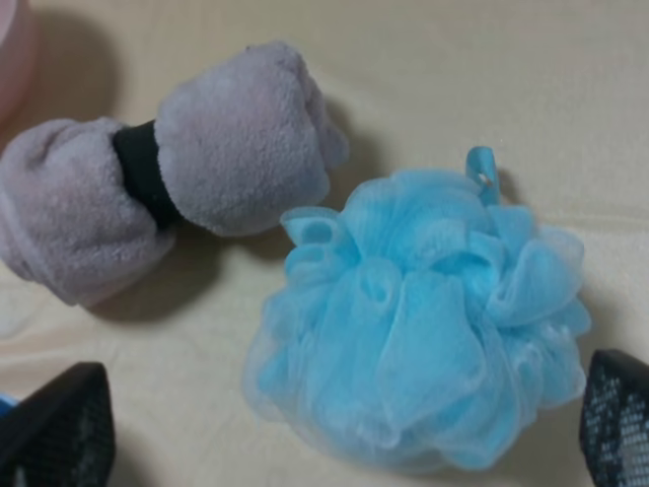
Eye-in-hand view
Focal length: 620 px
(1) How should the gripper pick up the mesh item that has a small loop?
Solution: Gently, by its gathered centre.
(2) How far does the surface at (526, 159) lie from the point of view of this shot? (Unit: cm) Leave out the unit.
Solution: 37.3
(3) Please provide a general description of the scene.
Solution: A light blue mesh bath pouf and a rolled, pale greyish-purple cloth with a dark band around its middle rest on a cream-coloured surface. Parts of a pink object and a blue object are visible at the left edge. Two dark gripper fingers appear at the lower left and lower right.
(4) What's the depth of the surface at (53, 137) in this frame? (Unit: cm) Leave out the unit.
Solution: 32.1
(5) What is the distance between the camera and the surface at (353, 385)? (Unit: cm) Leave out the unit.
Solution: 23.5
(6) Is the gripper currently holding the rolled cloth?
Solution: No, the rolled cloth is resting on the surface.
